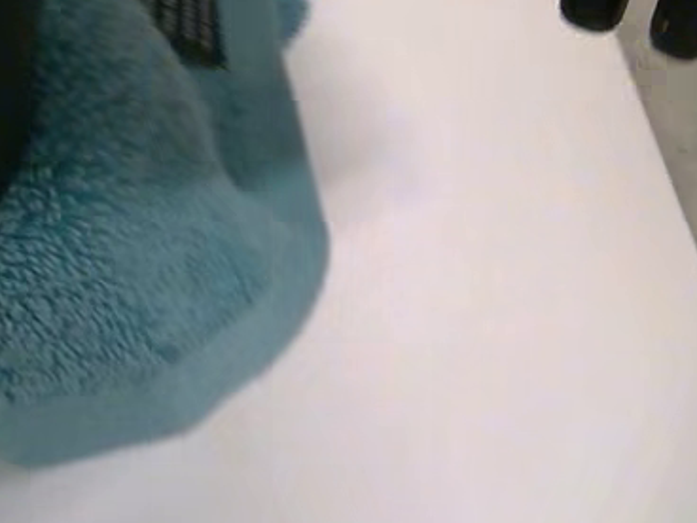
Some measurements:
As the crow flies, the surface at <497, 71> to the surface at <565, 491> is 23.4 centimeters.
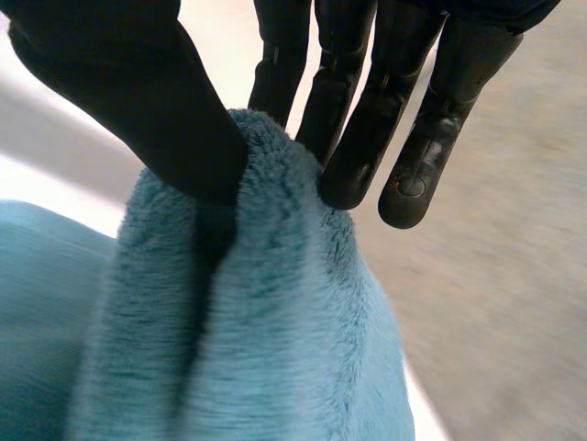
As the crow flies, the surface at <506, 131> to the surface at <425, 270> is 28.8 centimeters.
